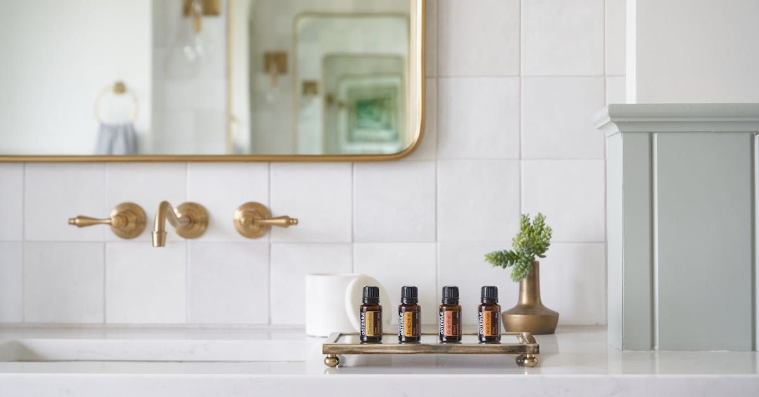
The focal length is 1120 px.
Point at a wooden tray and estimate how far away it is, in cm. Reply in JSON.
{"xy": [431, 346], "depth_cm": 135.0}
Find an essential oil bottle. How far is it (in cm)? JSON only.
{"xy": [370, 316], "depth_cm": 138.4}
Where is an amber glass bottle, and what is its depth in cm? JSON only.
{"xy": [409, 316], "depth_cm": 138.3}
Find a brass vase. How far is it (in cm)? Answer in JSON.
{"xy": [530, 308], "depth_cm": 158.9}
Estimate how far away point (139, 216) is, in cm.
168.3
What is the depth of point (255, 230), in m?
1.674
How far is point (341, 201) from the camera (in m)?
1.686
